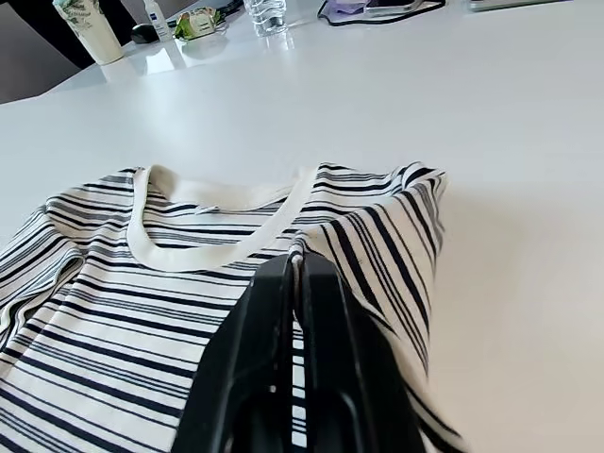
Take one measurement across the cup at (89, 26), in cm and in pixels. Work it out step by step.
True size ≈ 8.2 cm
Opposite edges: (76, 36), (105, 16)
Size in pixels = √((105 − 76)² + (36 − 16)²) = 35 px
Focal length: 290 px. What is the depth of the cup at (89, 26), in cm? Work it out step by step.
Distance from the camera = focal length × true size ÷ size in pixels = 290 × 8.2 ÷ 35 = 67.9 cm
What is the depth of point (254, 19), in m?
0.533
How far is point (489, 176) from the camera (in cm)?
20.6
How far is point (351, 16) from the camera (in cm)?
49.4
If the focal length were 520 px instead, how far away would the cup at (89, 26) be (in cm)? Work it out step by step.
Distance from the camera = focal length × true size ÷ size in pixels = 520 × 8.2 ÷ 35 = 121.8 cm
